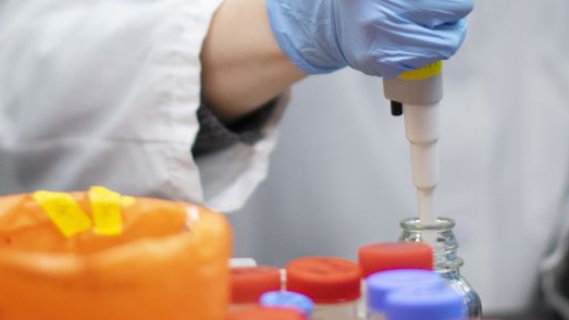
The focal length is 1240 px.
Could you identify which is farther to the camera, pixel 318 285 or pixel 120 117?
pixel 120 117

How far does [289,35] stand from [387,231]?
1.47 feet

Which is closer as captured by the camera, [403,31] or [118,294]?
[118,294]

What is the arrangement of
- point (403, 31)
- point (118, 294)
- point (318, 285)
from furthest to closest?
point (403, 31) > point (318, 285) > point (118, 294)

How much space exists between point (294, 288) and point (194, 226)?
150 millimetres

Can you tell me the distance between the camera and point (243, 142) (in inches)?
47.5

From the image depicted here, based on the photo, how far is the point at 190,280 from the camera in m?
0.66

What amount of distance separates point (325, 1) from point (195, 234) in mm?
412

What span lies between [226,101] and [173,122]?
6 cm

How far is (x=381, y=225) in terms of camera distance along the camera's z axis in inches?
59.4

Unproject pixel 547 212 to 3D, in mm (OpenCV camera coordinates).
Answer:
(329, 66, 1525)

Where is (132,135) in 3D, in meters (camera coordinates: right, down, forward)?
(-0.15, -0.02, 1.21)

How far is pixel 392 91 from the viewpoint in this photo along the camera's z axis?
3.33 ft

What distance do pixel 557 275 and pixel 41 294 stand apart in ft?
2.59

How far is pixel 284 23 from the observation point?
1.10m

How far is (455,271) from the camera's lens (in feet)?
3.12

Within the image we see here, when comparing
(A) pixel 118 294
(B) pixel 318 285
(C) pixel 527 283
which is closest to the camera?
(A) pixel 118 294

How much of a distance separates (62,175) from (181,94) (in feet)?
0.72

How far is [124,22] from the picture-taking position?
1246mm

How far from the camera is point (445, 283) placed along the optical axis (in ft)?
2.69

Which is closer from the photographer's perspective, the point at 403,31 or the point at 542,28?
the point at 403,31

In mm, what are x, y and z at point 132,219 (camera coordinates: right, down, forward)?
(-95, 37, 793)

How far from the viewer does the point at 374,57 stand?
3.29 feet
